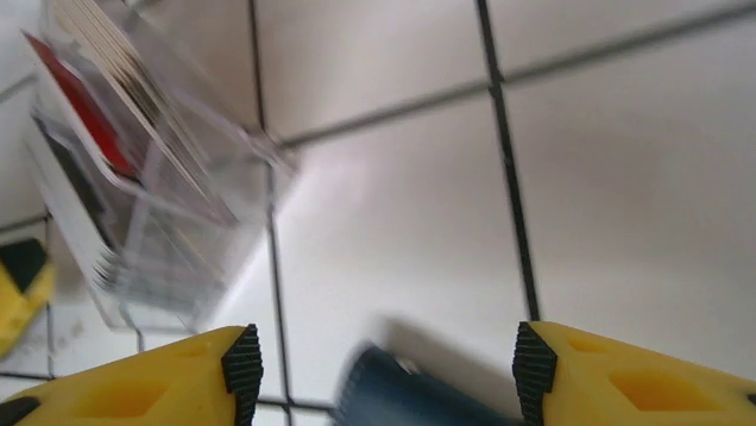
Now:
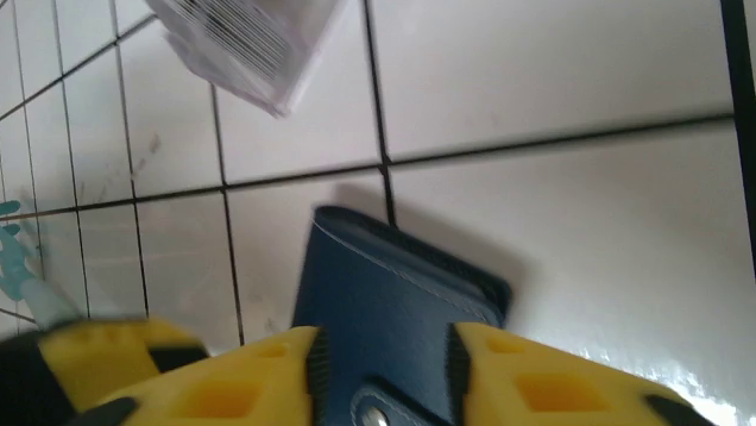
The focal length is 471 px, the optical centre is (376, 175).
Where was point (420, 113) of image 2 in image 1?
[316, 366]
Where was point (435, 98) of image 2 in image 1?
[329, 356]
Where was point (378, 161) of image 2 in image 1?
[282, 399]
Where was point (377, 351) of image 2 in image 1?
out of view
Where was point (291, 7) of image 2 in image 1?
[207, 259]
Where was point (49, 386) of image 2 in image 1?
out of view
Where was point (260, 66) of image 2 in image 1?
[177, 307]
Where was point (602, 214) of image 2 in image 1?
out of view
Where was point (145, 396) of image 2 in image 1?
on the gripper
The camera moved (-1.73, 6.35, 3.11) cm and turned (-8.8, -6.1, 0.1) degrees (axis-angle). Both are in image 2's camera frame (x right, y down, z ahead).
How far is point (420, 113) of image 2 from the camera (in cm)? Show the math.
In image 1: (316, 366)
Lens distortion: small
With the camera's turn undone = (316, 366) rotated by (8.8, 6.1, -0.1) degrees = (368, 285)
Parallax in y = 285 - 113 = 172 px
Pixels from centre = 285 - 175 = 110 px
Depth = (focal length × move down - pixels from centre × move ahead) / parallax = (471 × 6.35 - 110 × 3.11) / 172 = (2990.85 - 342.1) / 172 = 2648.75 / 172 = 15.4 cm
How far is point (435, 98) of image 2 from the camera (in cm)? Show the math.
In image 1: (329, 356)
Lens distortion: small
With the camera's turn undone = (329, 356) rotated by (8.8, 6.1, -0.1) degrees = (381, 276)
Parallax in y = 276 - 98 = 178 px
Pixels from centre = 276 - 175 = 101 px
Depth = (focal length × move down - pixels from centre × move ahead) / parallax = (471 × 6.35 - 101 × 3.11) / 178 = (2990.85 - 314.11) / 178 = 2676.74 / 178 = 15.0 cm
